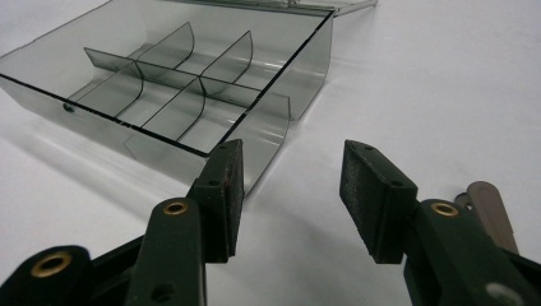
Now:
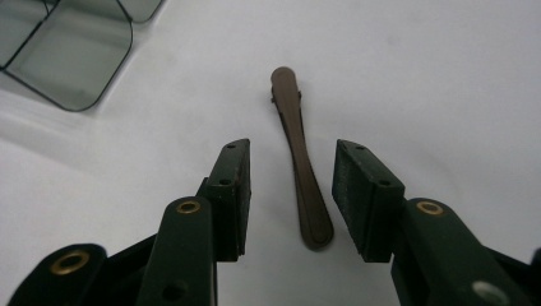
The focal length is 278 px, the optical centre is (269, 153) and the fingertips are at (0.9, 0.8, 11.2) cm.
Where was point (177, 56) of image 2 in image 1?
[331, 156]
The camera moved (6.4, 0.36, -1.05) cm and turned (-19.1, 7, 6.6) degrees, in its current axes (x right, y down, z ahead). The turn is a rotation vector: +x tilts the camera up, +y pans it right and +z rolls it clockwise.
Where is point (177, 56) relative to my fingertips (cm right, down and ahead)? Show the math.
In image 1: (331, 156)
Lens distortion: small
Corrected for the turn = (331, 156) rotated by (19.1, -7, -6.6) degrees = (293, 55)
Disparity in x = 293 − 177 = 116 px
Pixels from centre = 293 − 269 = 24 px
Depth = (focal length × move right − pixels from centre × move ahead) ÷ disparity = (278 × 6.4 − 24 × (-1.05)) ÷ 116 = (1779.2 − (-25.2)) ÷ 116 = 1804.4 ÷ 116 = 15.6 cm
Right of the camera = (x − centre x) × depth ÷ focal length = (177 − 269) × 15.6 ÷ 278 = -5.2 cm
Down from the camera = (y − centre y) × depth ÷ focal length = (56 − 153) × 15.6 ÷ 278 = -5.4 cm
From the fingertips = (right, down, depth) − fingertips = (-5.2, -5.4, 15.6) − (0.9, 0.8, 11.2) = (-6.1, -6.2, 4.4) cm
Would closing now pinch that exact spot? no
